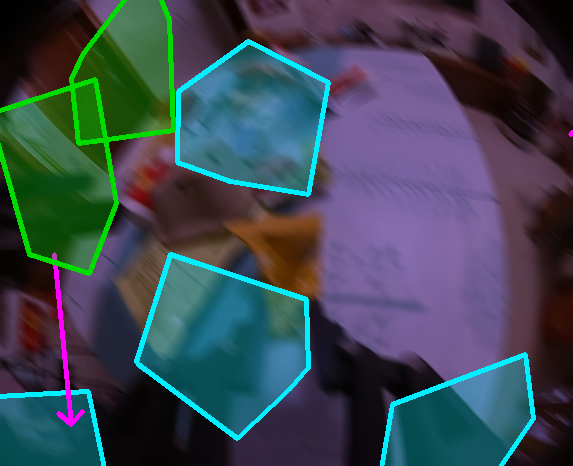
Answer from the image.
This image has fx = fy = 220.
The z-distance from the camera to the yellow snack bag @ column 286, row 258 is 12.6 cm.
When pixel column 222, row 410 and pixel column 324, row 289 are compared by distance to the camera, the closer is pixel column 222, row 410.
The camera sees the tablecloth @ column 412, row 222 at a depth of 14.2 cm.
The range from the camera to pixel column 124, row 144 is 151.4 cm.
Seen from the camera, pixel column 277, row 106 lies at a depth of 18.7 cm.
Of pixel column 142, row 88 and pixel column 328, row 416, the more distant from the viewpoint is pixel column 142, row 88.
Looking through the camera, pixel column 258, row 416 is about 11.7 cm away.
